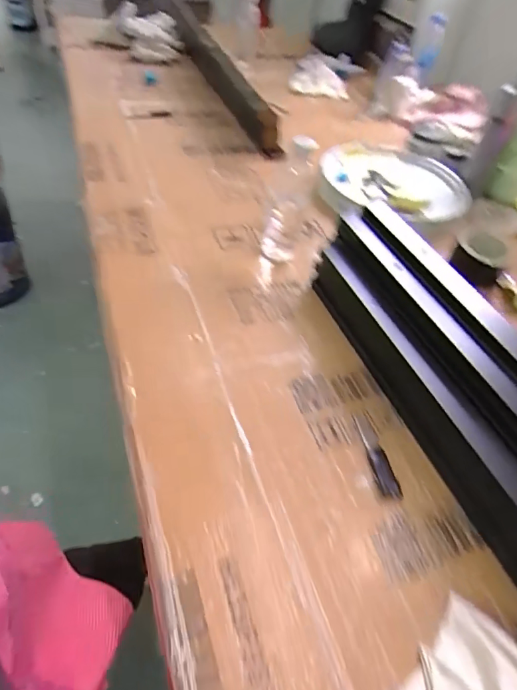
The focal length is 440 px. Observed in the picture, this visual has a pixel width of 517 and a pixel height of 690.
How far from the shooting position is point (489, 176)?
2.770 ft

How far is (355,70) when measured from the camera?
1.29m

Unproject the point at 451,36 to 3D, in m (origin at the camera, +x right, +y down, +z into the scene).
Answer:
(0.484, -0.772, 1.094)

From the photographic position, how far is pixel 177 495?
43.5 centimetres

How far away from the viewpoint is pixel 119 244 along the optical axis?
0.69 meters

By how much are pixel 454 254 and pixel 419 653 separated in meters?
0.58

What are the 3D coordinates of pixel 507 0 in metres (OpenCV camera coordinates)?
(0.499, -0.690, 0.875)

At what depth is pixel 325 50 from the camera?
1270 millimetres

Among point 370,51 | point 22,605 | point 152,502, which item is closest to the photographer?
point 152,502

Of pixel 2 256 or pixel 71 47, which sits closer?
pixel 71 47

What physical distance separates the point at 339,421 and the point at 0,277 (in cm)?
138.9

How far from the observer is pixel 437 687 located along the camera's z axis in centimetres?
34.5

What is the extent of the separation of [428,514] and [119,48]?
1.34 meters

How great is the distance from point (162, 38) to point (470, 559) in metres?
1.34

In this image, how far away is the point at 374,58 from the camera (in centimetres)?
126.9

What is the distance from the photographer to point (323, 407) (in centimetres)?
52.9

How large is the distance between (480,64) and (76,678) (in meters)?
1.36

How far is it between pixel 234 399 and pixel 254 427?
1.67 inches

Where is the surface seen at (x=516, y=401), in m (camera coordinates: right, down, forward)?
(0.281, 0.062, 0.477)

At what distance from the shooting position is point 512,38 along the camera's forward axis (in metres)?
0.94

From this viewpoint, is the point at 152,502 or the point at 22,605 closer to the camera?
the point at 152,502

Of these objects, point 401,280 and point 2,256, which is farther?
point 2,256

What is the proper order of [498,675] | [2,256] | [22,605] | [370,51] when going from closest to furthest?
1. [498,675]
2. [22,605]
3. [370,51]
4. [2,256]
